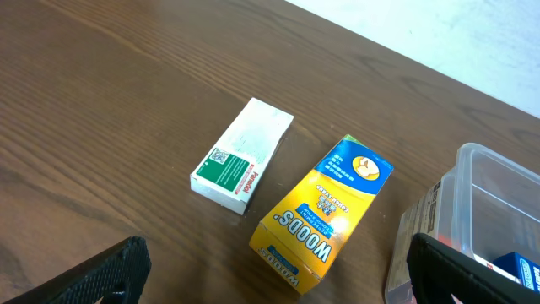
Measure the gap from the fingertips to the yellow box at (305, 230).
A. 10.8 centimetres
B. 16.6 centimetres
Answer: A
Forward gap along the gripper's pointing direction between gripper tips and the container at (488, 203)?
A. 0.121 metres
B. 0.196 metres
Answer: A
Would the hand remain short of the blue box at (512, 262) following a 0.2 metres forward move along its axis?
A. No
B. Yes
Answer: A
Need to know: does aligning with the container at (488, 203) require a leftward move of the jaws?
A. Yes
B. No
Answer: B
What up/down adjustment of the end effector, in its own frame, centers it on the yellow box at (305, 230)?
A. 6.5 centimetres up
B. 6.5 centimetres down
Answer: B
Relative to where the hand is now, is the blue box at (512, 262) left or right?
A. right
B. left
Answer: A
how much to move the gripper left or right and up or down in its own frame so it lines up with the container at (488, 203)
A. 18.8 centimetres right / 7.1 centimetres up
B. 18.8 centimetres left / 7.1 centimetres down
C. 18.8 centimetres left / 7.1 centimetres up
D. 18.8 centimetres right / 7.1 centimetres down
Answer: D
